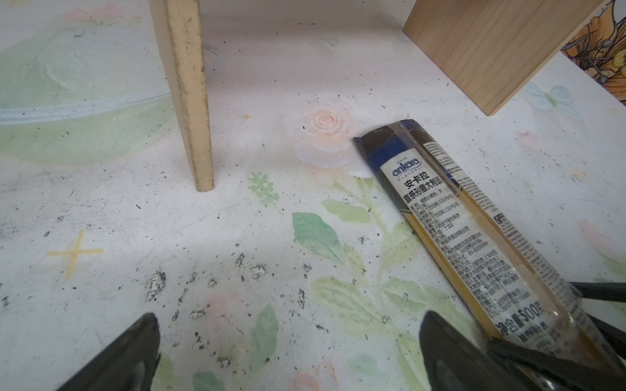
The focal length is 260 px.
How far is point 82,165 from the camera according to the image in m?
0.200

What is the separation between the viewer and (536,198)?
1.047ft

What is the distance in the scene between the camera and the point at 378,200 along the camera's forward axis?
0.261m

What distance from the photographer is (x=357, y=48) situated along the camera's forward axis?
1.283ft

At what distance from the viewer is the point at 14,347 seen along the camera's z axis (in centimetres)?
14.2

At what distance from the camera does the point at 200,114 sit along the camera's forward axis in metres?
0.151

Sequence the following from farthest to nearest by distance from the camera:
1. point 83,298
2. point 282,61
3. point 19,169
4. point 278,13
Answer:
point 278,13 → point 282,61 → point 19,169 → point 83,298

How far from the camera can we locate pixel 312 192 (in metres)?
0.245

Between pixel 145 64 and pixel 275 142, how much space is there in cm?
17.0

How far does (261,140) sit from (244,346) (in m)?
0.167

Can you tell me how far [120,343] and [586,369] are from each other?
226mm

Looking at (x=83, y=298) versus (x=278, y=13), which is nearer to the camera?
(x=83, y=298)

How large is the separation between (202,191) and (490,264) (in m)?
0.234

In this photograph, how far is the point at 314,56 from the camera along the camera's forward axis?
0.355 meters

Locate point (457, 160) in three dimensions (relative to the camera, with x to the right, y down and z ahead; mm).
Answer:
(164, -39, 319)

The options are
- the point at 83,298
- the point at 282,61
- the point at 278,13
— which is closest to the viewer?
the point at 83,298

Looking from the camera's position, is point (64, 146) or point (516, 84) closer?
point (64, 146)

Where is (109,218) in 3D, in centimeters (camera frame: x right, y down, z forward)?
(-15.3, 1.6, 18.7)

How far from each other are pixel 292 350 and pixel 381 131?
20.1 cm

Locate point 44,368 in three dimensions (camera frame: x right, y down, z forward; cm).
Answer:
(-15.1, 9.1, 14.2)

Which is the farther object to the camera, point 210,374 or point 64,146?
point 64,146

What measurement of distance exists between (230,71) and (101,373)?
29.8 centimetres

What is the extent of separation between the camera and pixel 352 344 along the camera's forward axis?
0.193 metres
